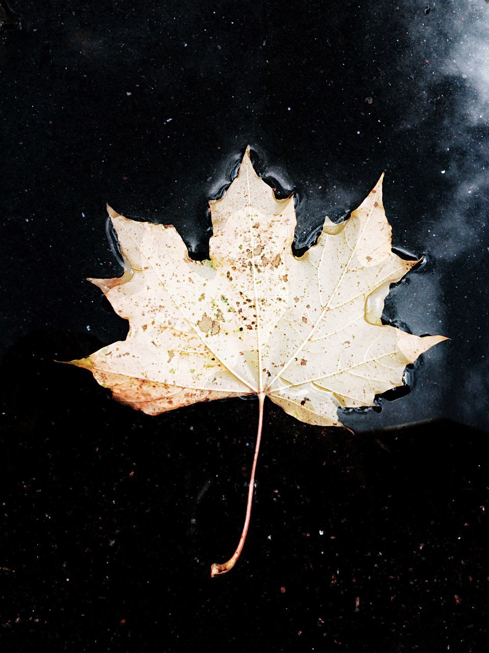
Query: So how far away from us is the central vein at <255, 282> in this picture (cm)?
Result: Roughly 23.3 centimetres.
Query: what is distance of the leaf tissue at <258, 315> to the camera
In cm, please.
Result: It's about 23.5 centimetres away.
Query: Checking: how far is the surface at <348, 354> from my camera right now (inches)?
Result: Somewhere near 9.4 inches.
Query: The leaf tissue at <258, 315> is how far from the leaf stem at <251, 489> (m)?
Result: Best guess: 0.075 metres.
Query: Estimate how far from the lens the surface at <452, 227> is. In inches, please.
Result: It's about 10.9 inches away.
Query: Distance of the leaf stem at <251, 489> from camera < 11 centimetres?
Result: no
